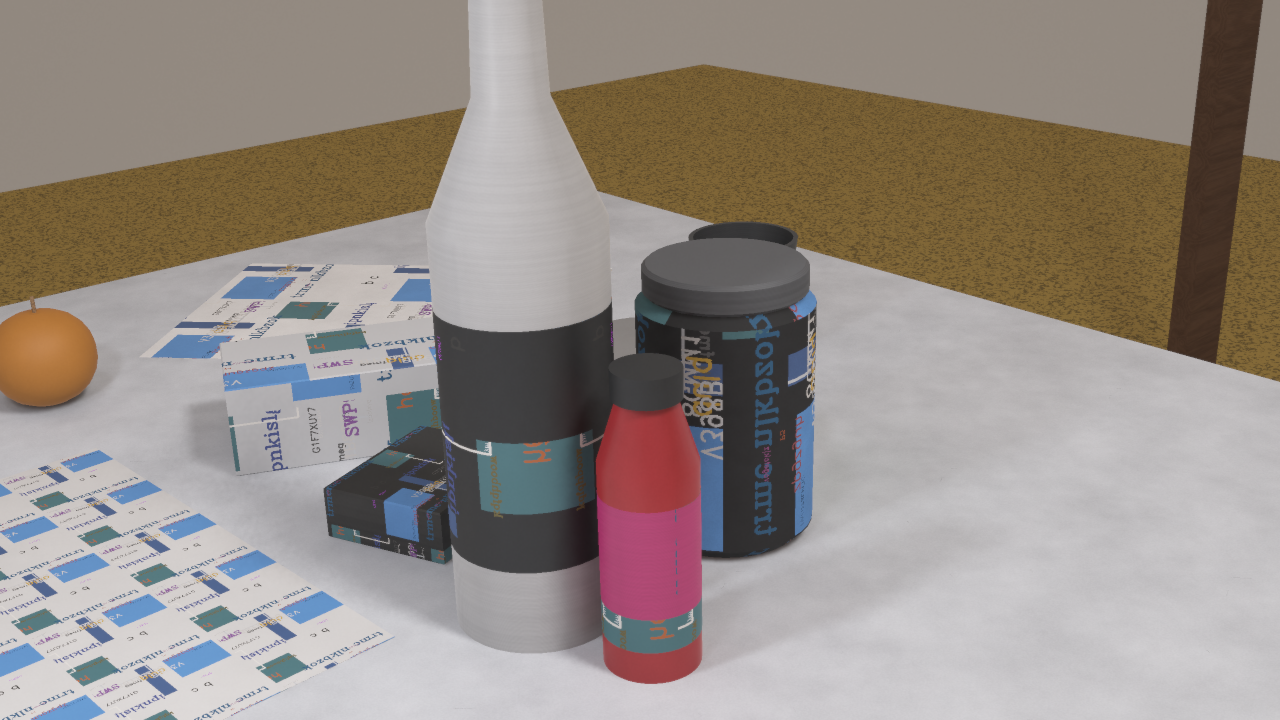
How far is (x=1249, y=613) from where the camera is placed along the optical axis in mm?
648

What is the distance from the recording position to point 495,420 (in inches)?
23.32

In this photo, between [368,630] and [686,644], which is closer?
[686,644]

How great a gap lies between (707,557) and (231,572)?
0.232m

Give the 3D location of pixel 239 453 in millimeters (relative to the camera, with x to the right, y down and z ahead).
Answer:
(-222, 52, 800)

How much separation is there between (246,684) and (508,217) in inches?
9.11

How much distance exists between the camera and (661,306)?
2.207ft

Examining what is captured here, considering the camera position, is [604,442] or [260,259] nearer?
[604,442]

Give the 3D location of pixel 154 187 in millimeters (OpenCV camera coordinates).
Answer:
(-1695, -602, 5041)

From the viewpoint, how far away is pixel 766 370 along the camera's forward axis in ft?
2.190

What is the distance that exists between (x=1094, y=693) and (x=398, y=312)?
0.612 m

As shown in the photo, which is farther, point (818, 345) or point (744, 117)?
point (744, 117)

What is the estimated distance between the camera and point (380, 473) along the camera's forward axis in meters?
0.739

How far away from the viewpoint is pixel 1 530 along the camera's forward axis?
29.57 inches

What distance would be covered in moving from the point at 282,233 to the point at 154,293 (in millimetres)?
3448

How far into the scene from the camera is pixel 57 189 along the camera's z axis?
5.048 metres

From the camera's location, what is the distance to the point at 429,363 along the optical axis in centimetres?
81.6
